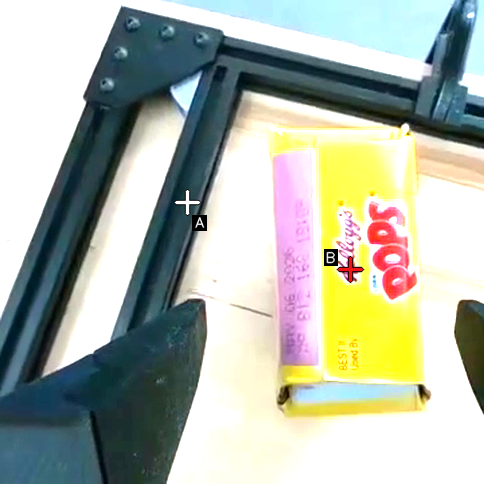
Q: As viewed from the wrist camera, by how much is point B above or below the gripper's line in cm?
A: 1.3 up
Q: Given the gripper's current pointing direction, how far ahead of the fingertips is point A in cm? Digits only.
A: 12.9
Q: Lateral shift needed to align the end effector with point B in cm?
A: 0.3 to the right
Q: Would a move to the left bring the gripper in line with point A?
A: yes
